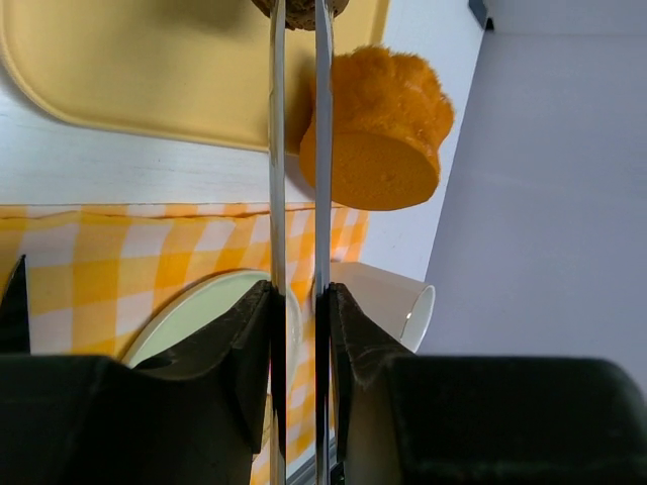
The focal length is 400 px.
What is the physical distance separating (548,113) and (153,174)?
69.6 centimetres

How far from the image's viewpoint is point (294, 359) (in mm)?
422

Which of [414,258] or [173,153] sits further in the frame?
[414,258]

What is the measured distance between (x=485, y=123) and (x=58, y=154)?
0.726m

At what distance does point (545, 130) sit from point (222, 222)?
650 millimetres

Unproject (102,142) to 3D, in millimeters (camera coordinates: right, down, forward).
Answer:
(-114, -55, 210)

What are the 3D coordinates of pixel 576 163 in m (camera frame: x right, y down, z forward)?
(0.444, -0.142, 0.669)

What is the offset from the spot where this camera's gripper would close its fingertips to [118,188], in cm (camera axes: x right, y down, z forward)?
(-10.7, -5.0, 7.5)

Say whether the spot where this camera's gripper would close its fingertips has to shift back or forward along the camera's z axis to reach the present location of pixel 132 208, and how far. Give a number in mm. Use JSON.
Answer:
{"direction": "forward", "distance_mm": 78}

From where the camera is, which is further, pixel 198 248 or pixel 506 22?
pixel 506 22

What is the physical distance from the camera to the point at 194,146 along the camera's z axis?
0.847 ft

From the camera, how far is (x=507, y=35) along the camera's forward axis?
0.702m

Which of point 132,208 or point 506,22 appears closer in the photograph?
point 132,208

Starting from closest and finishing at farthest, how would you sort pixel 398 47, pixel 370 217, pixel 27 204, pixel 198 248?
pixel 27 204 < pixel 198 248 < pixel 398 47 < pixel 370 217

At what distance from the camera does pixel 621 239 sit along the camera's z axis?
648 mm

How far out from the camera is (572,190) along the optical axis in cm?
67.6

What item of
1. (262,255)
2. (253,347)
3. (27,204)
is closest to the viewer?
(253,347)

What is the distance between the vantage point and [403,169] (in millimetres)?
288

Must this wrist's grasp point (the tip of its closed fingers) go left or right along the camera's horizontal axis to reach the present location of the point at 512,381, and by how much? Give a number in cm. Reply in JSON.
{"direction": "right", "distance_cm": 2.2}

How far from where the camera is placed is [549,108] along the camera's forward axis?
68.1cm

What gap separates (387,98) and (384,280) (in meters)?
0.181

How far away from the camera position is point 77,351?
0.742 feet

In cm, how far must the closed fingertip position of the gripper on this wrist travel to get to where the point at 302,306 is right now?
26.8

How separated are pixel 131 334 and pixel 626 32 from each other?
2.653 feet

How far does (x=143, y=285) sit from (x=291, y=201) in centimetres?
15.2

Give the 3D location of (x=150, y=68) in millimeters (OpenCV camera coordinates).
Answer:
(-92, -99, 218)

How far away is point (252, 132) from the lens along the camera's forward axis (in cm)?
29.2
